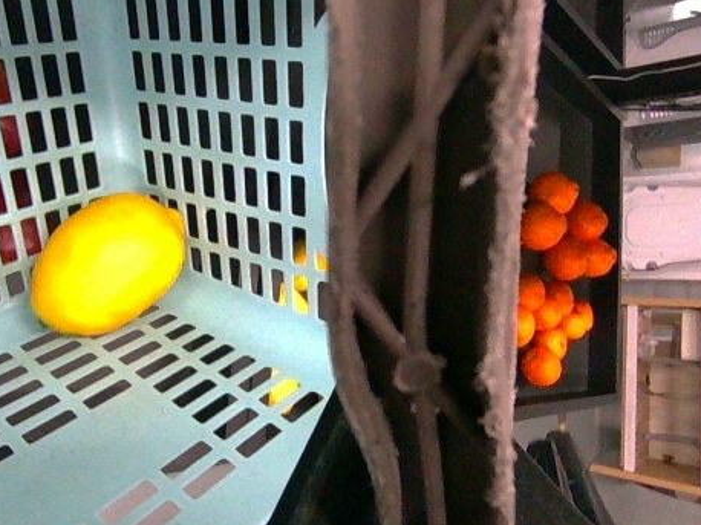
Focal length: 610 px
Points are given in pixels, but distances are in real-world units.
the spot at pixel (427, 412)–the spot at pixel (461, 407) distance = 0.3 centimeters
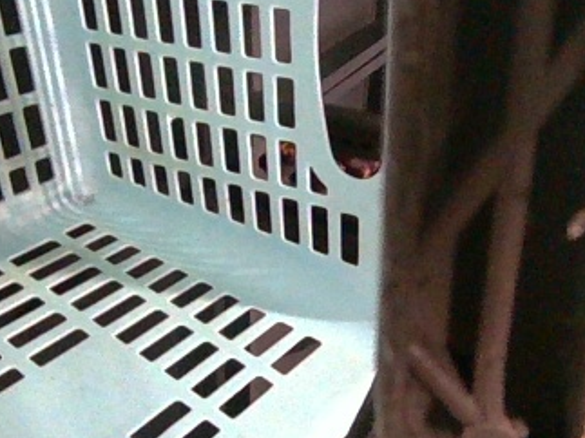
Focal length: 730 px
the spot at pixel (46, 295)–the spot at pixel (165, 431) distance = 9.5 centimeters
